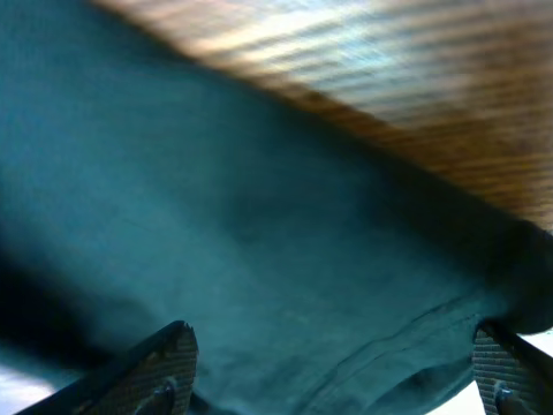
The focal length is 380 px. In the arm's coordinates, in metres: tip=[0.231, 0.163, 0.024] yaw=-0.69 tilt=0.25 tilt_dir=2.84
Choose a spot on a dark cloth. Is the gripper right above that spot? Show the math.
Dark cloth: pixel (184, 205)
Spot straight below the gripper: (358, 262)
Gap right in the picture ≈ -0.060 m
Gap up in the picture ≈ 0.014 m
Picture right, in the arm's axes = (cos(yaw), sin(yaw)) = (cos(-0.69), sin(-0.69)) = (0.771, -0.637)
Picture up, in the arm's axes = (-sin(yaw), cos(yaw)) = (0.637, 0.771)
Move = gap right × picture right + gap up × picture up = -0.060 × (0.771, -0.637) + 0.014 × (0.637, 0.771) = (-0.037, 0.049) m
New position = tip + move = (0.231, 0.163) + (-0.037, 0.049) = (0.194, 0.212) m
Length of the move = √((-0.037)² + 0.049²) = 0.061 m
Lined up (within 0.02 m)? 0.061 ≥ 0.02, so no
